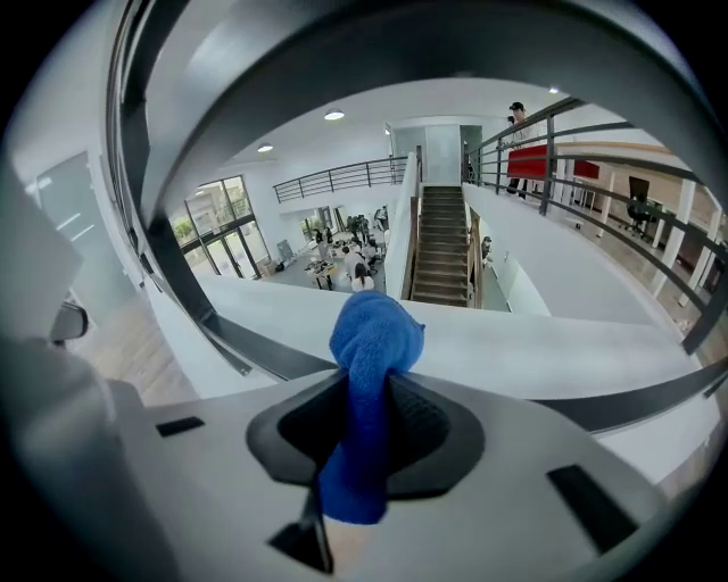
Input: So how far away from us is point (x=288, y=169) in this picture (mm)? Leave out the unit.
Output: 6072
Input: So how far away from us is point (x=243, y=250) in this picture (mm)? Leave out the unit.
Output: 6142
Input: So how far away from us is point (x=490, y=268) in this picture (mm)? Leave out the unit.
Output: 5117
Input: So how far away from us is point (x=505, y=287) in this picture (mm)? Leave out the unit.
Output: 4044
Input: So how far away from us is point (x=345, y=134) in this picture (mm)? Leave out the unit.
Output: 4747
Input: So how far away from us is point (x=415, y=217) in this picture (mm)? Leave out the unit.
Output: 3727
